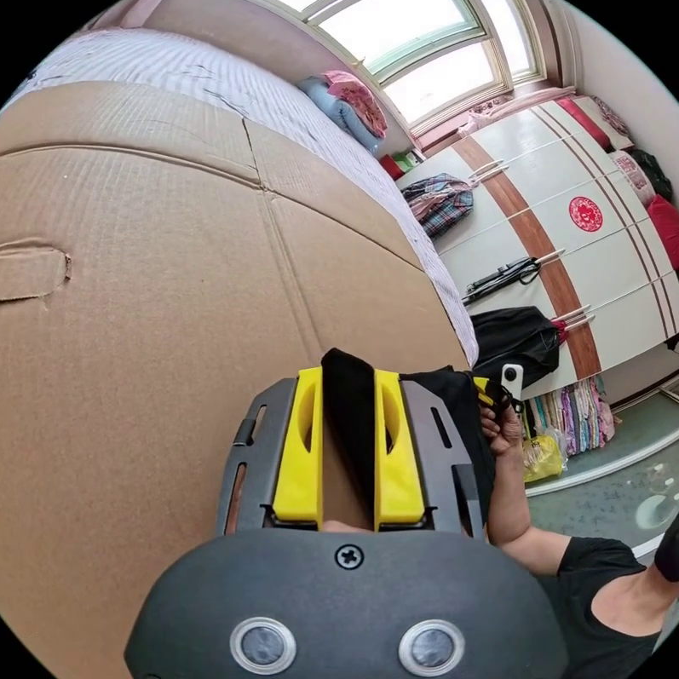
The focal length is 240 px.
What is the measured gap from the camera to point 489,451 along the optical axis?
47.6 cm

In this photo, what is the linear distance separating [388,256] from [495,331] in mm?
1981

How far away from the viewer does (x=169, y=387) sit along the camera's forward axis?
152 millimetres

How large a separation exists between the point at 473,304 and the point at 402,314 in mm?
2294

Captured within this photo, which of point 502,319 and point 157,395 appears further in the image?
point 502,319

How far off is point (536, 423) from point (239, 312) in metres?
3.037

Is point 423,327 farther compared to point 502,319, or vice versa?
point 502,319

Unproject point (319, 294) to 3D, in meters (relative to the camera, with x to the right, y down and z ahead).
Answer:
(-0.028, -0.066, 0.345)

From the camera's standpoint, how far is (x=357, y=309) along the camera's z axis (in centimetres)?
40.3

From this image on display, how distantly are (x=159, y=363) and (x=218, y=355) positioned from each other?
0.052 metres

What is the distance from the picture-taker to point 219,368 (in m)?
0.190

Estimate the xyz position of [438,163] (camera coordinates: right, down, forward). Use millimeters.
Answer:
(1239, -2301, 2520)

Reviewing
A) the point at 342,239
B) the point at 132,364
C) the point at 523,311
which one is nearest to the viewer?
the point at 132,364

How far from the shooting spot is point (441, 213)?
7.780 feet

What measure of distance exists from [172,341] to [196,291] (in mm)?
56

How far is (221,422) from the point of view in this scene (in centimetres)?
17.1

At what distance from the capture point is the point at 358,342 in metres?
0.362

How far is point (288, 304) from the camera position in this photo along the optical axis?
286 mm

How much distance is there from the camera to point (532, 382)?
186.6 cm

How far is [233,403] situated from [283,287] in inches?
6.29

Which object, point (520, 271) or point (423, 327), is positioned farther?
point (520, 271)

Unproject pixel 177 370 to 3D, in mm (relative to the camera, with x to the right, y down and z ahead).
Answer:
(-127, 20, 163)

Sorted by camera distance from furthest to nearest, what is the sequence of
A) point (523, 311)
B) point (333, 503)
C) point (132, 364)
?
point (523, 311)
point (333, 503)
point (132, 364)
